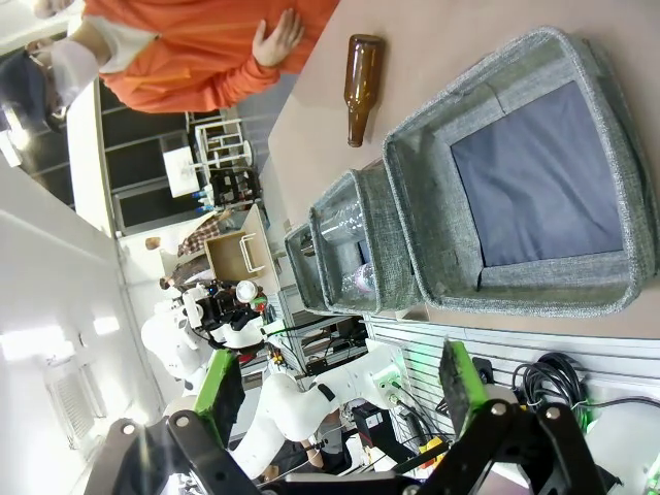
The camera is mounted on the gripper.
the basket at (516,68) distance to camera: 11.0 in
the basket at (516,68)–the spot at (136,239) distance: 238.0 in
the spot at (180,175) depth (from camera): 188.8 in
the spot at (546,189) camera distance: 13.1 in
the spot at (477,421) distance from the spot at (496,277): 14.9 in
